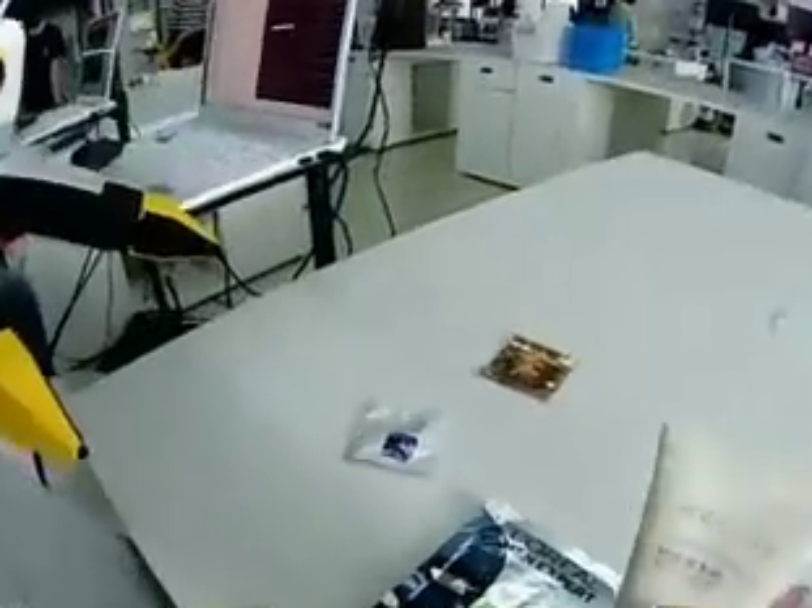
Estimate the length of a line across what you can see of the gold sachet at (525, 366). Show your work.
True size: about 6.3 cm
Opposite edges: (493, 353), (561, 380)
Size in the image = sqrt((561 - 493)^2 + (380 - 353)^2) = 73 px
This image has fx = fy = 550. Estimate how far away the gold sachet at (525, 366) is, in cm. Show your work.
Depth = focal length * true size / size in the image = 550 * 6.3 / 73 = 47.5 cm
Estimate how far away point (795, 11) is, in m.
3.185
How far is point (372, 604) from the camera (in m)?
0.282
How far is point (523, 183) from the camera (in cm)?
284.5
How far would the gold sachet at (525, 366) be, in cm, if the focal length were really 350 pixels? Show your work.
Depth = focal length * true size / size in the image = 350 * 6.3 / 73 = 30.2 cm
